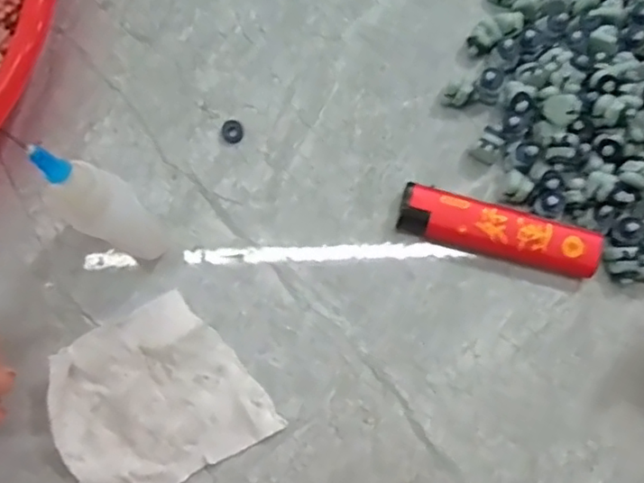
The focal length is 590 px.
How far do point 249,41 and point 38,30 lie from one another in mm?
81

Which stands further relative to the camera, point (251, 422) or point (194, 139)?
point (194, 139)

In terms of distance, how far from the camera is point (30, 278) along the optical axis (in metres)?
0.23

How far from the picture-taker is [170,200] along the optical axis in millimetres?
235

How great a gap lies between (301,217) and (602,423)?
140mm

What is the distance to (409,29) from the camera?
25.4cm

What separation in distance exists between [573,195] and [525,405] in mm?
83

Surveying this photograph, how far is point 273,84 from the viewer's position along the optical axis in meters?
0.25

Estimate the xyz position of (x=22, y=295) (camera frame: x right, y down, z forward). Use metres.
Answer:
(-0.115, 0.021, 0.227)

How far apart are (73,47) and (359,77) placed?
0.12 meters

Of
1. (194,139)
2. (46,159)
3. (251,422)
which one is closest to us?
(46,159)

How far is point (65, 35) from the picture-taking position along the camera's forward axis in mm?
247

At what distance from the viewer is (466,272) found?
0.768 ft

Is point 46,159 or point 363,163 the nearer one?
point 46,159

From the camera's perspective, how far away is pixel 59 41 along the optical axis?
0.25m

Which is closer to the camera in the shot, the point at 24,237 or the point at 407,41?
the point at 24,237

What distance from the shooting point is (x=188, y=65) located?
246 millimetres

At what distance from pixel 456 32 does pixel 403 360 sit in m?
0.14

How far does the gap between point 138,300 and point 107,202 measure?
55mm

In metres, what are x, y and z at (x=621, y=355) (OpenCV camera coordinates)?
(0.116, 0.044, 0.231)

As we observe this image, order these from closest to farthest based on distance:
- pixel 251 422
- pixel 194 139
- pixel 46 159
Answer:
pixel 46 159 → pixel 251 422 → pixel 194 139

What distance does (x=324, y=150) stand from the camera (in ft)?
0.79

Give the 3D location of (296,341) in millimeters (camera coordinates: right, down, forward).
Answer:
(-10, 38, 227)
